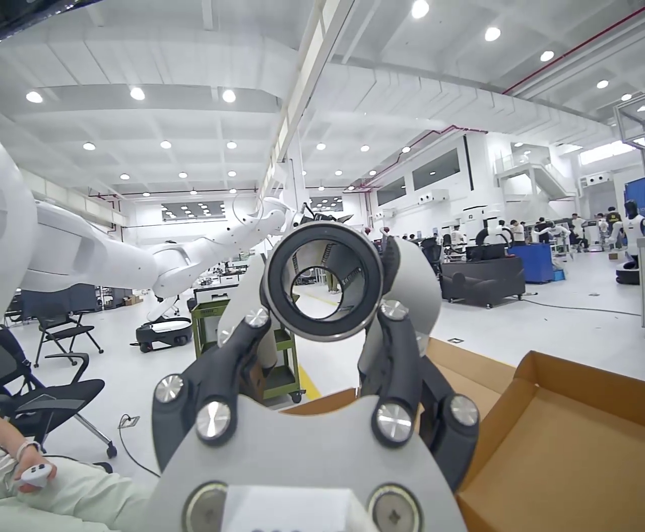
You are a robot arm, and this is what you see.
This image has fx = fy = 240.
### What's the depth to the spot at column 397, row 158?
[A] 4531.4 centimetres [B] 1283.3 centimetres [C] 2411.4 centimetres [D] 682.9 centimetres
D

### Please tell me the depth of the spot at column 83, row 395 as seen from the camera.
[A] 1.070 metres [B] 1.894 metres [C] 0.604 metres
A

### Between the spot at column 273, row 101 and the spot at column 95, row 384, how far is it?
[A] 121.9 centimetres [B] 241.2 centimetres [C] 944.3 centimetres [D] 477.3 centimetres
D

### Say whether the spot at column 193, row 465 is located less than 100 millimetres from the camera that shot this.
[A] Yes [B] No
A

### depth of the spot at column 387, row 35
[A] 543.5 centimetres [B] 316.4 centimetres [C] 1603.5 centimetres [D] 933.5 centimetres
B

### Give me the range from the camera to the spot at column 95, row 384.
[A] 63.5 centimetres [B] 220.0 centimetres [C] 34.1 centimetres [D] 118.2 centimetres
D

